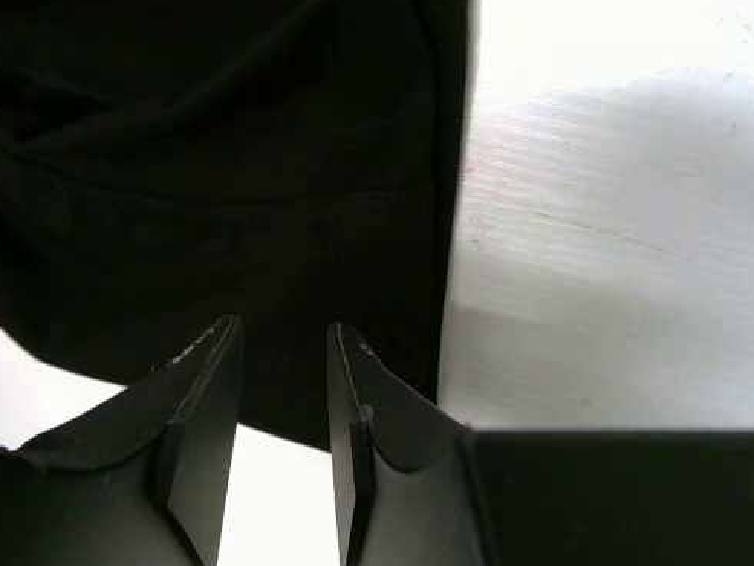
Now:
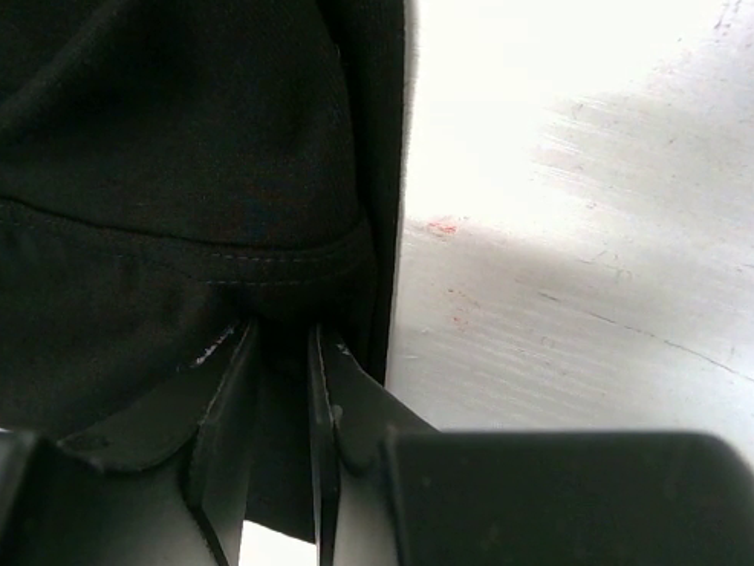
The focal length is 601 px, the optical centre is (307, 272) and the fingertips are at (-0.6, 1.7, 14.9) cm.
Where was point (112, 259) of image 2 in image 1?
[221, 230]
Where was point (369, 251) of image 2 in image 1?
[431, 203]
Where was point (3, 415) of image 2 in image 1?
[109, 372]
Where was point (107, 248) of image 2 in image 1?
[218, 221]
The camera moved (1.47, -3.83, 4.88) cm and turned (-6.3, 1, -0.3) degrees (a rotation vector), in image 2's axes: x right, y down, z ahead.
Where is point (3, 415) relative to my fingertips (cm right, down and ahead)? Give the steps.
In image 1: (109, 372)
Lens distortion: small
Without the rotation = (109, 372) rotated by (6.3, -1, 0.3) degrees = (99, 304)
Shift in y = 304 − 415 = -111 px
Pixels from centre = 304 − 272 = 32 px
Depth = (focal length × move down − pixels from centre × move ahead) ÷ shift = (601 × (-3.83) − 32 × 4.88) ÷ (-111) = (-2301.83 − 156.16) ÷ (-111) = -2457.99 ÷ (-111) = 22.1 cm
Right of the camera ≈ -11.3 cm
Down from the camera ≈ 5.3 cm
Offset = (right, down, depth) − fingertips = (-11.3, 5.3, 22.1) − (-0.6, 1.7, 14.9) = (-10.7, 3.6, 7.2) cm
Between the fingers? no
